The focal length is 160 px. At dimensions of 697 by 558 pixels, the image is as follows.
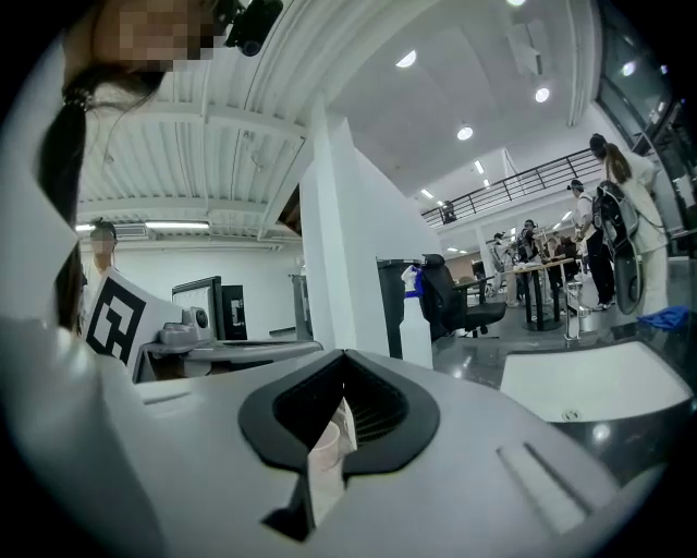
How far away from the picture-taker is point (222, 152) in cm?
131.8

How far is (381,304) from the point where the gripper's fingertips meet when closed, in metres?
0.82

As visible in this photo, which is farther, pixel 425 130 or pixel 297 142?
pixel 425 130

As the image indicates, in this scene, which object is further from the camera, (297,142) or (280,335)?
(280,335)

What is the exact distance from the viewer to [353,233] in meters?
0.86

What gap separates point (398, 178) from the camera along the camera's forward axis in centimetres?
595.7

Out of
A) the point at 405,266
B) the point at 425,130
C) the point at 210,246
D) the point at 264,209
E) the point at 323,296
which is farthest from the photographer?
the point at 425,130

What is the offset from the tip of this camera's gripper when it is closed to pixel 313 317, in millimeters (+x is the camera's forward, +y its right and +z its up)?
(1491, -357, -366)

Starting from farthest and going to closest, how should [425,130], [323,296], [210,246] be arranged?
1. [425,130]
2. [210,246]
3. [323,296]

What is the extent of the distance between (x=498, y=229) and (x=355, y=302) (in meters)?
5.64

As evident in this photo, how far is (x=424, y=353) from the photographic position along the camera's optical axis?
35.8 cm

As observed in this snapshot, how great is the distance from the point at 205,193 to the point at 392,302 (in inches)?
99.96

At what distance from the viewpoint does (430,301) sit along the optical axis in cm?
164.5

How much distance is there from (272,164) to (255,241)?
2354mm

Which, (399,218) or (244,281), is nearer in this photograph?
(399,218)

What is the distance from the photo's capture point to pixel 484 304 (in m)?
1.36

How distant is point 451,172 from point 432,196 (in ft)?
4.72

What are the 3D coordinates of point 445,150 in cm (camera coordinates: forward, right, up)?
(440.7, 335.0, 434.1)

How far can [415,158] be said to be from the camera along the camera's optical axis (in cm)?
504.7

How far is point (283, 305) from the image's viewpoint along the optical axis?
3.88 meters

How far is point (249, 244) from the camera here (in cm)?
349.5

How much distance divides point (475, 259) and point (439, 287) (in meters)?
5.23

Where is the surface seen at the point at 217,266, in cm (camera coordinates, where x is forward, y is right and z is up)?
(313.8, -299.3, 21.4)

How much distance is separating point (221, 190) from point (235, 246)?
5.664ft

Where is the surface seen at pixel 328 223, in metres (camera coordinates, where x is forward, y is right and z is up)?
(0.908, -0.120, 0.296)

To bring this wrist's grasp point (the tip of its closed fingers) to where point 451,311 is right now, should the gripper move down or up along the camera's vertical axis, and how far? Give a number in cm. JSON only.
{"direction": "down", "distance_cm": 27.4}

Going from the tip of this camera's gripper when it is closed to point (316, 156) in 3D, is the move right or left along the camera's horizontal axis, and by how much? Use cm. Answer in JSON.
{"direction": "left", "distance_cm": 23.0}
